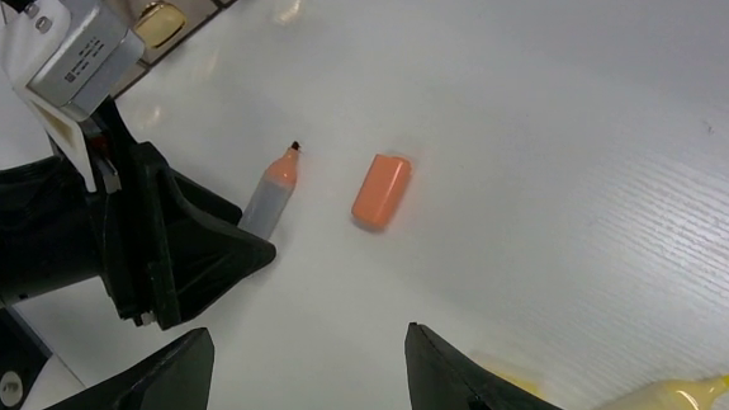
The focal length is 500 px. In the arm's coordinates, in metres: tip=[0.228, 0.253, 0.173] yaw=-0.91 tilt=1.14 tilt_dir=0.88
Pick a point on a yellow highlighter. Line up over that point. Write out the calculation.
Yellow highlighter: pixel (668, 409)
Going straight down, the gripper lands at: (434, 356)
Offset right in the image: about 0.106 m
Offset up in the image: about -0.028 m
Image right, in the arm's axes = (cos(yaw), sin(yaw)) = (cos(-0.91), sin(-0.91)) = (0.614, -0.790)
Image up, in the arm's axes = (-sin(yaw), cos(yaw)) = (0.790, 0.614)
Move = offset right * image right + offset up * image up = 0.106 * (0.614, -0.790) + (-0.028) * (0.790, 0.614) = (0.043, -0.101) m
Goal = tip + move = (0.228, 0.253) + (0.043, -0.101) = (0.271, 0.152) m
Distance to move = sqrt(0.043^2 + (-0.101)^2) = 0.110 m
Lined up before moving (within 0.02 m)? 0.110 >= 0.02, so no
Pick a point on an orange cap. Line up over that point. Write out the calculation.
Orange cap: pixel (387, 180)
Going straight down, the gripper lands at: (434, 356)
Offset right in the image: about -0.015 m
Offset up in the image: about 0.098 m
Image right, in the arm's axes = (cos(yaw), sin(yaw)) = (cos(-0.91), sin(-0.91)) = (0.614, -0.790)
Image up, in the arm's axes = (-sin(yaw), cos(yaw)) = (0.790, 0.614)
Move = offset right * image right + offset up * image up = -0.015 * (0.614, -0.790) + 0.098 * (0.790, 0.614) = (0.068, 0.072) m
Goal = tip + move = (0.228, 0.253) + (0.068, 0.072) = (0.296, 0.325) m
Distance to move = sqrt(0.068^2 + 0.072^2) = 0.099 m
Lined up before moving (within 0.02 m)? 0.099 >= 0.02, so no
